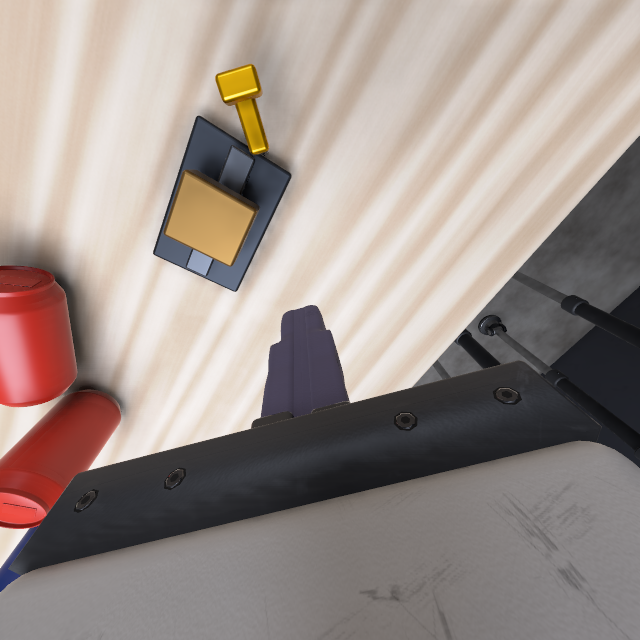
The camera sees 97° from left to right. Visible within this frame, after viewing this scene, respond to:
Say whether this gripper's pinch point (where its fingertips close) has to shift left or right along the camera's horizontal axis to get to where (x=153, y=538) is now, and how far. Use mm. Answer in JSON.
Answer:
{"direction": "left", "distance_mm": 22}

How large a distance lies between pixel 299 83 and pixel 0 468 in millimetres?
394

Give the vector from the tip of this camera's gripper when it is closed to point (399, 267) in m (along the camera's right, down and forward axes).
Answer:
(0.090, -0.056, 0.136)

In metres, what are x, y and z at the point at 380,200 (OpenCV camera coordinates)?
(0.055, -0.109, 0.256)

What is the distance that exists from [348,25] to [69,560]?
0.987 ft

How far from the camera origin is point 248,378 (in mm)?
339

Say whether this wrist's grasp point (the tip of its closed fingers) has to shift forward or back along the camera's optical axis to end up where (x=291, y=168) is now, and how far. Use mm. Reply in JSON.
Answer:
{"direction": "forward", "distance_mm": 85}

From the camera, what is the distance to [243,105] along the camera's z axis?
0.18m

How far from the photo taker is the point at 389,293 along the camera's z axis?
0.988 ft

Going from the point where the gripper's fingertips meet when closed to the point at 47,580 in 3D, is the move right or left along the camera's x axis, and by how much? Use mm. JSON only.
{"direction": "left", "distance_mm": 39}

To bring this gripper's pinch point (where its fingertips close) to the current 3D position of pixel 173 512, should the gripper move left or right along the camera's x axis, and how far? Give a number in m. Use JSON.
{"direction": "left", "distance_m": 0.020}

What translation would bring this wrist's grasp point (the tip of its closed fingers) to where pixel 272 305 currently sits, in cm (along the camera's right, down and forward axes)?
(-4.2, -1.7, 14.4)

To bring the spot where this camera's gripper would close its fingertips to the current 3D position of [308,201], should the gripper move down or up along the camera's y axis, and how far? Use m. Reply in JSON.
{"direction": "up", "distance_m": 0.108}

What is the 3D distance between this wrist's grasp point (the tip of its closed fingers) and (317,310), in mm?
16

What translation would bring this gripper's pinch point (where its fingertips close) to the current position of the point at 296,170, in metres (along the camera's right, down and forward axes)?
(-0.012, -0.129, 0.086)

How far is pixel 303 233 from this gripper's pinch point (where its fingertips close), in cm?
13.9

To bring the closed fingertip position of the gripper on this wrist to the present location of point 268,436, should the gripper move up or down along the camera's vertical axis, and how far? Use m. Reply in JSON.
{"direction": "down", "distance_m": 0.024}

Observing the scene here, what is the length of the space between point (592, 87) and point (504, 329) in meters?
1.12

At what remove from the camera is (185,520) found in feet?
0.17

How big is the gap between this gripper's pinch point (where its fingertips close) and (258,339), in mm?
174
